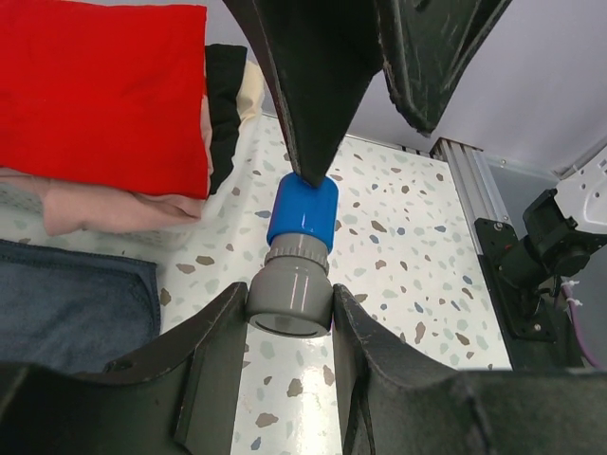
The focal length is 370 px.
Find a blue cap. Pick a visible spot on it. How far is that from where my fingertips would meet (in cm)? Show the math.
Where the fingertips would meet: at (289, 291), depth ≈ 14.8 cm
Blue cap: at (304, 209), depth ≈ 14.6 cm
Forward = object depth - fingertip depth = 14.6 - 14.8 = -0.2 cm
Right of the fingertips ≈ 0.6 cm
Down from the fingertips ≈ -3.3 cm
Total distance = √(forward² + right² + down²) = √((-0.2)² + 0.6² + (-3.3)²) = 3.4 cm
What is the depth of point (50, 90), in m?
0.33
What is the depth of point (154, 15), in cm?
39.9
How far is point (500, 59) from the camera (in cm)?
59.2
